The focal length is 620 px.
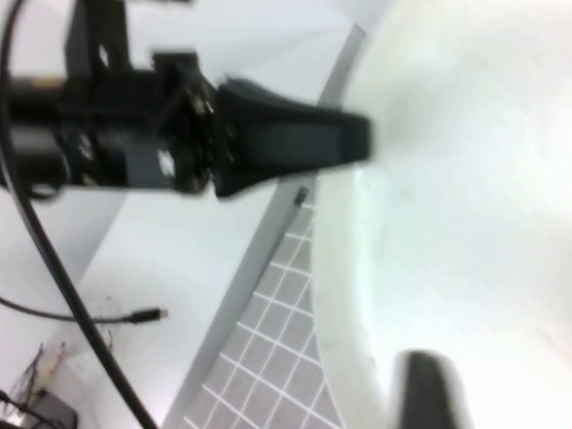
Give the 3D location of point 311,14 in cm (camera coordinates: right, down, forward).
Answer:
(3.2, -25.4, 80.4)

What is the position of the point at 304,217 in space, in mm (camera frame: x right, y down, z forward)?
(20, 3, 691)

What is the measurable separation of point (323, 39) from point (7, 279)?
57.6 centimetres

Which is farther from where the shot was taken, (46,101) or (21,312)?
(21,312)

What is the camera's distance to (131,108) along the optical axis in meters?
0.276

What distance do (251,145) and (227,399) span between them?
422 millimetres

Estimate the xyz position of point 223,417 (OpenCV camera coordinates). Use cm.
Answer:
(-6.3, 20.4, 62.5)

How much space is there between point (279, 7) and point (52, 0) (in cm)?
33.5

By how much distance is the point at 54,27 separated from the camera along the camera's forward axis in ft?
2.976

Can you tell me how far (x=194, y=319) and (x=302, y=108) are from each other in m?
0.478

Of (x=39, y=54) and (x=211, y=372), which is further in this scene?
(x=39, y=54)

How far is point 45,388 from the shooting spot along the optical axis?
0.939 metres

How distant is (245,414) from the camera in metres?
0.600

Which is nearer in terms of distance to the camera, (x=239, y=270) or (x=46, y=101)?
(x=46, y=101)

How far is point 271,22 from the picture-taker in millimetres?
830

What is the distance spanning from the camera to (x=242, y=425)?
1.950 feet

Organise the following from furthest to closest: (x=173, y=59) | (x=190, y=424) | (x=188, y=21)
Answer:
(x=188, y=21) → (x=190, y=424) → (x=173, y=59)

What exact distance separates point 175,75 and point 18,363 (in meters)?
0.835

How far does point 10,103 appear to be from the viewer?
29.2cm

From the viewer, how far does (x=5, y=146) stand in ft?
0.931

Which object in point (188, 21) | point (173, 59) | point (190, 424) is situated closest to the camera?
point (173, 59)

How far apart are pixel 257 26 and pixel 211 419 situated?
1.660ft

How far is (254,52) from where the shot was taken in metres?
0.896
